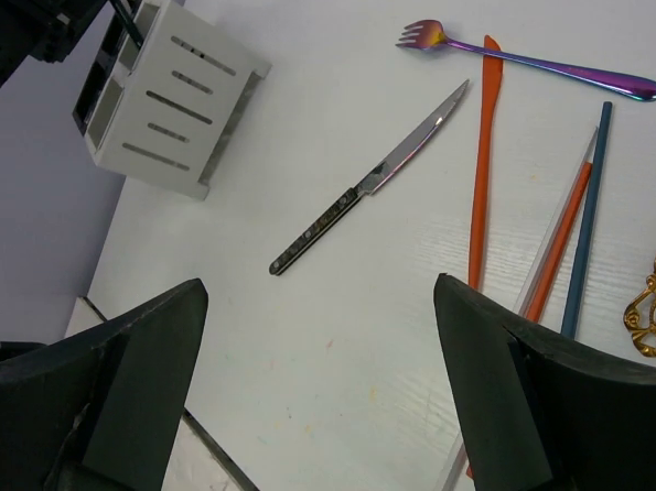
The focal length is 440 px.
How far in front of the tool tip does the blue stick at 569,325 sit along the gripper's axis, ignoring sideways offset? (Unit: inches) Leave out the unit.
1.0
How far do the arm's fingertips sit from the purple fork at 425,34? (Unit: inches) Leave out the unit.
10.2
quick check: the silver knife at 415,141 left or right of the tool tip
right
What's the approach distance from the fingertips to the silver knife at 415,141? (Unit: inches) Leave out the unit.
7.1
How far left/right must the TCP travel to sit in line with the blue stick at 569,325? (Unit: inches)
5.0 right
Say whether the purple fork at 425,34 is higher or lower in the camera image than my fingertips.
higher
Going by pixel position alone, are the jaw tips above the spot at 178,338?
yes
